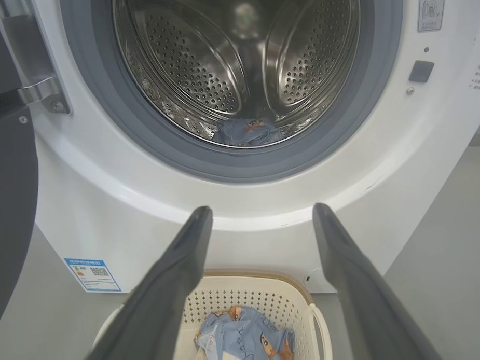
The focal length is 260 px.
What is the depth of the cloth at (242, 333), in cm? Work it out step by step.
True span ≈ 15.4 cm
Edges: (197, 333), (292, 333)
Apparent span = 292 − 197 = 95 px
Distance = focal length × true span / apparent span = 260 × 15.4 / 95 = 42.1 cm
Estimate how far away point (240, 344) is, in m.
0.375
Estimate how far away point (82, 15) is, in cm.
21.6
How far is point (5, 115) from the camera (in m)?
0.210
